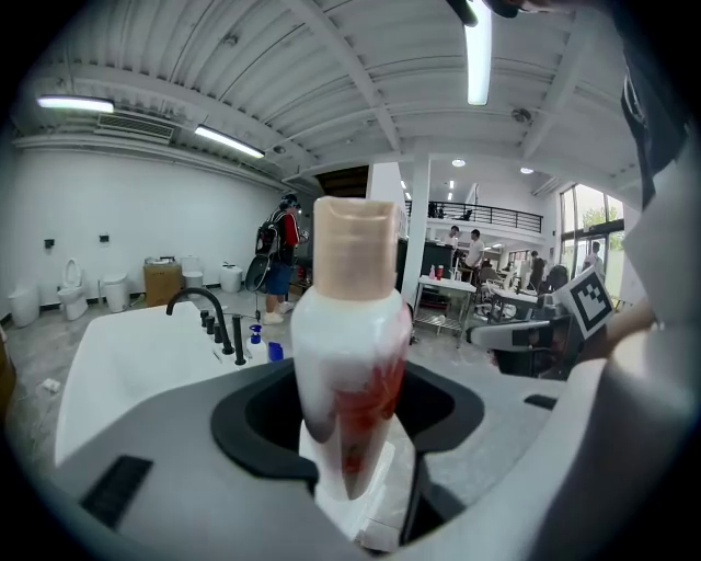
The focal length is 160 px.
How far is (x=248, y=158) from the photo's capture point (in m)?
2.72

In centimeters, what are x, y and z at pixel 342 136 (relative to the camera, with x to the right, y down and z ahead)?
(-14.1, -235.5, 222.6)

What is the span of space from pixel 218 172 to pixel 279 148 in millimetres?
1683

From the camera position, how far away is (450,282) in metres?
2.01

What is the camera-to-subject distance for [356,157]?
2520 millimetres

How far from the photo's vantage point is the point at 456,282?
2.04 m

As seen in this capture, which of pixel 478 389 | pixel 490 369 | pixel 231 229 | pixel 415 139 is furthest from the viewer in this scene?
pixel 231 229

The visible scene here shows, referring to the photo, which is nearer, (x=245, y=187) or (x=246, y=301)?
(x=246, y=301)

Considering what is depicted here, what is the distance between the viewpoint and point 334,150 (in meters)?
2.68

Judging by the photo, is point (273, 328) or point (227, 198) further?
point (227, 198)

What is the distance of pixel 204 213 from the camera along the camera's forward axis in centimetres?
253.2

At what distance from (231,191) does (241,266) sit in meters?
1.76

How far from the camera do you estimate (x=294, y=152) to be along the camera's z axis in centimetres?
247.5

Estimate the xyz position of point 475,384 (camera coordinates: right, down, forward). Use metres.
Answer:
(1.182, 0.997, 1.184)

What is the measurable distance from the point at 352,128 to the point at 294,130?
3.069ft

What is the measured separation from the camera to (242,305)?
2454 millimetres

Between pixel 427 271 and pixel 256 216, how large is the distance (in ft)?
13.22
